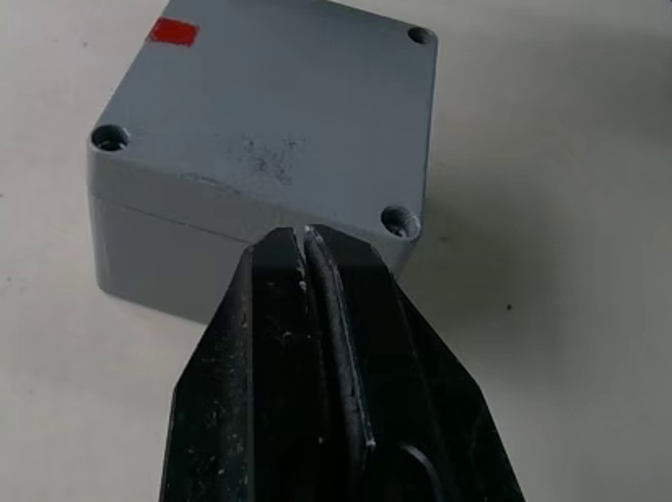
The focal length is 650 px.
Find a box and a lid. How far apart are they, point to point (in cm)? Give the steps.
Box: pixel (257, 156), depth ~ 13.5 cm
Lid: pixel (290, 85), depth ~ 15.1 cm
Gap in the image plane ~ 2.0 cm
Depth gap = 15.1 - 13.5 = 1.6 cm
Straight-line distance = sqrt(gap in the image plane**2 + depth gap**2) = sqrt(2.0**2 + 1.6**2) = 2.6 cm
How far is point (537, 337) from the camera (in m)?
0.180
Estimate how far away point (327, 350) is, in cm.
7.0
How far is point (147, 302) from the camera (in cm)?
17.0
